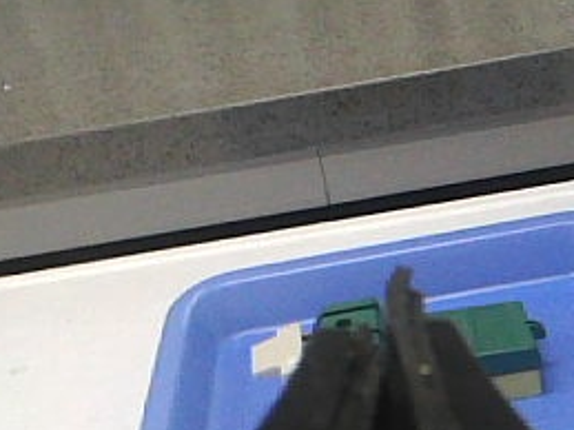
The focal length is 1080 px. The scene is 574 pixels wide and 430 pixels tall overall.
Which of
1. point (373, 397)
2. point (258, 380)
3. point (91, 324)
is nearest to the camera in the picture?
point (373, 397)

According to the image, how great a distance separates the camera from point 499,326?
20.88 inches

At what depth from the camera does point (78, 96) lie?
0.764 meters

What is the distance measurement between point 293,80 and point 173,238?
0.138 m

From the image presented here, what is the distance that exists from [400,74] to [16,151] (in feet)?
0.819

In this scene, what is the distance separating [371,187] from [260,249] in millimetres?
85

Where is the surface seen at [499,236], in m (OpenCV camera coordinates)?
(0.120, 0.012, 0.608)

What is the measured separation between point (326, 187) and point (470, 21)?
0.155 metres

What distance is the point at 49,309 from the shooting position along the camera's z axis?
0.706 metres

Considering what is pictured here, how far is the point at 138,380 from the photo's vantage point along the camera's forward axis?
0.618 meters

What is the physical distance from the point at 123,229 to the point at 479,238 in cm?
25.9

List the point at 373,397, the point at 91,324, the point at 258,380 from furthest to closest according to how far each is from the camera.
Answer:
the point at 91,324, the point at 258,380, the point at 373,397

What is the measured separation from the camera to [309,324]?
2.023ft

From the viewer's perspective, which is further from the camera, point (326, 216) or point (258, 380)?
point (326, 216)

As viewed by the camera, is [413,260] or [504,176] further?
[504,176]

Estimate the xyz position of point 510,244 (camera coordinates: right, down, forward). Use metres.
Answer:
(0.126, 0.017, 0.607)

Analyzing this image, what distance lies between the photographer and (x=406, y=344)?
11.2 centimetres

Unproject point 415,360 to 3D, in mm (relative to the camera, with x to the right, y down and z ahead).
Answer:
(13, 14, 108)

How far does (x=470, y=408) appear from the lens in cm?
9.7

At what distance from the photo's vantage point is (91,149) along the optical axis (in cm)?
71.1

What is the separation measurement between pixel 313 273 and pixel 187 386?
0.327 ft

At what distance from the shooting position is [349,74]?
27.51 inches

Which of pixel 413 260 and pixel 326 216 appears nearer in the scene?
pixel 413 260
